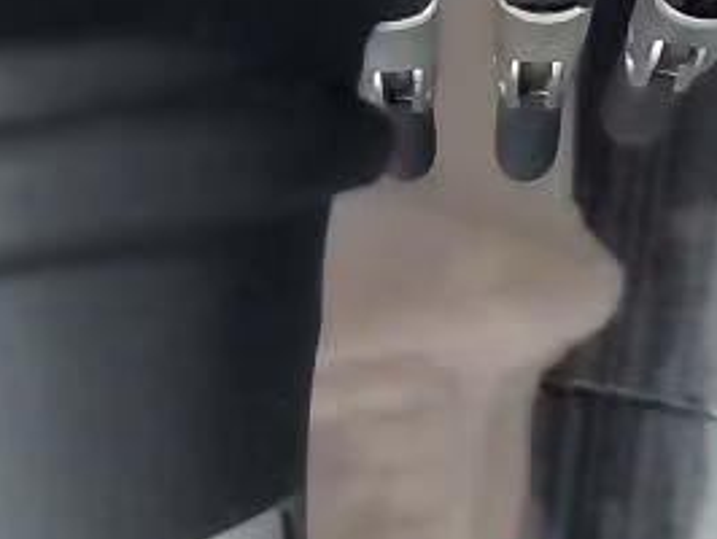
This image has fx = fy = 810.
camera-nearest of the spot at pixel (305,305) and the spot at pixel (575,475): the spot at pixel (305,305)
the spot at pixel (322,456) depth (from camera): 272 millimetres
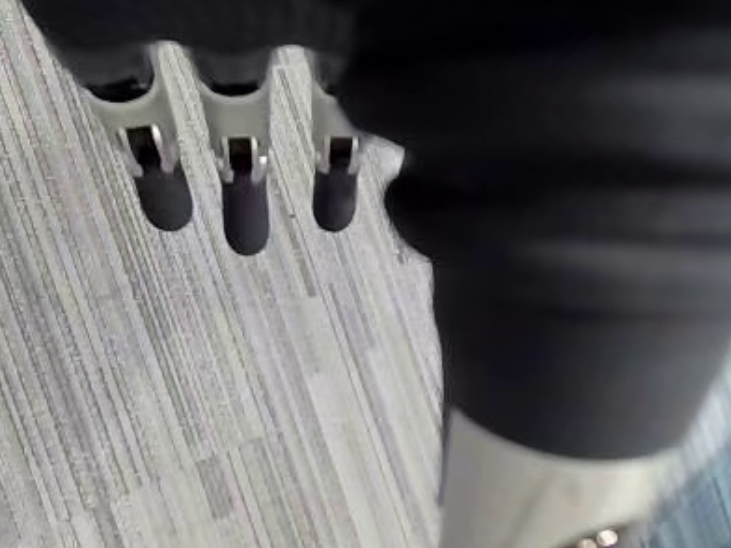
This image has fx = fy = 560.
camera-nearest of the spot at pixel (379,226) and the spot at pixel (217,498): the spot at pixel (217,498)
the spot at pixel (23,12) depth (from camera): 598 millimetres
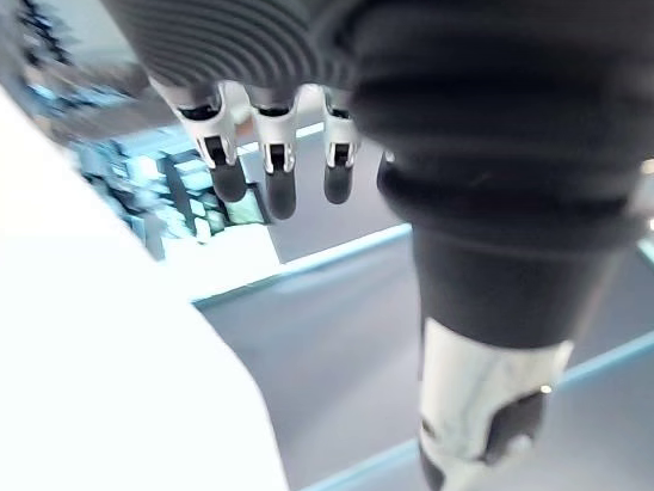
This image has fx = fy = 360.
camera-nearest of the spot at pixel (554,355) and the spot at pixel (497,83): the spot at pixel (497,83)
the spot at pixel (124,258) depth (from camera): 141 millimetres
